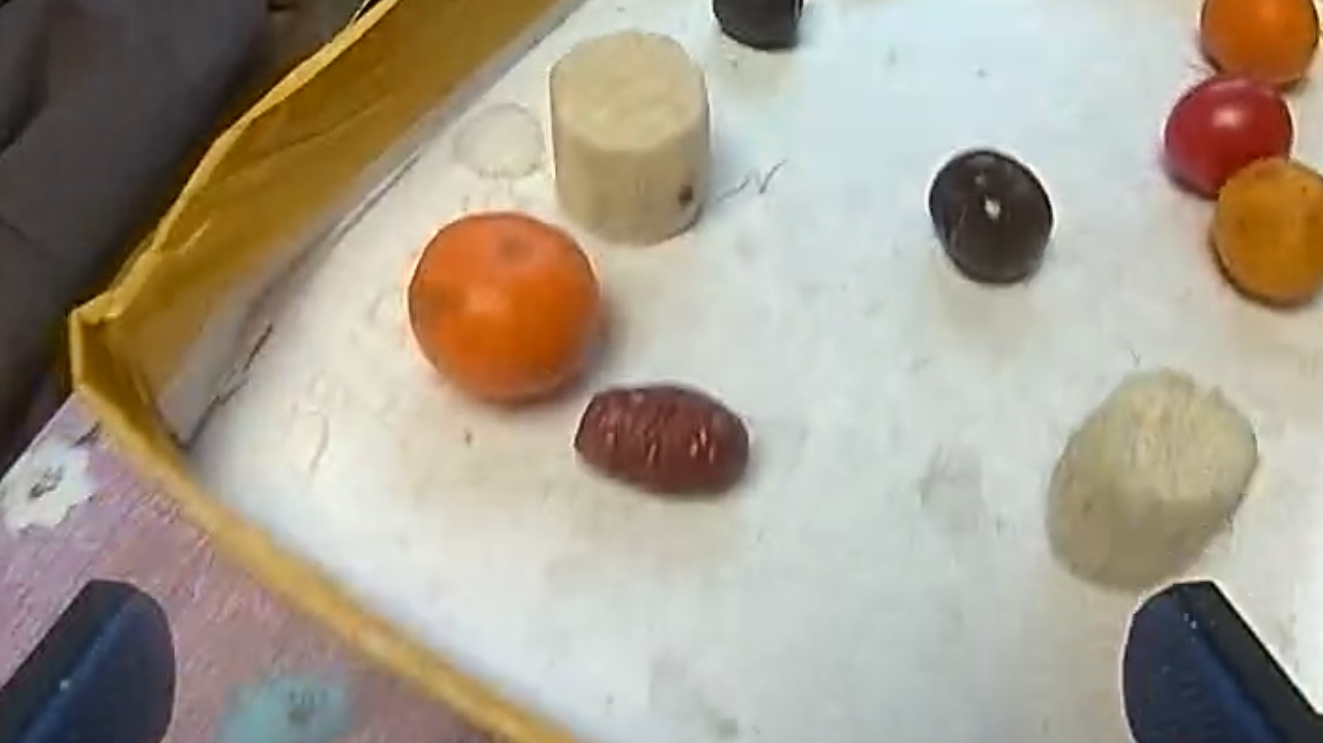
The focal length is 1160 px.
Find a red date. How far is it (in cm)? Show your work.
Location: (667, 439)
Opposite edges: (575, 439), (749, 439)
Apparent span = 749 − 575 = 174 px
Physical span ≈ 3.0 cm
Distance from the camera = focal length × physical span ÷ apparent span = 1160 × 3.0 ÷ 174 = 20.0 cm
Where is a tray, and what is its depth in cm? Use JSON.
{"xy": [845, 668], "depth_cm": 18.0}
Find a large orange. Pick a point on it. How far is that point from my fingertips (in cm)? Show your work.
Where the fingertips would meet: pixel (640, 555), depth ≈ 13.1 cm
Large orange: pixel (500, 295), depth ≈ 20.0 cm
Ahead = object depth − fingertip depth = 20.0 − 13.1 = 6.9 cm
Right of the fingertips ≈ -2.5 cm
Down from the fingertips ≈ -2.8 cm
Distance = √(ahead² + right² + down²) = √(6.9² + (-2.5)² + (-2.8)²) = 7.9 cm
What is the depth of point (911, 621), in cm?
18.6
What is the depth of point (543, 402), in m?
0.217
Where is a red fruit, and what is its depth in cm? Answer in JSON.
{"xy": [1220, 126], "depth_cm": 24.1}
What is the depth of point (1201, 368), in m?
0.222
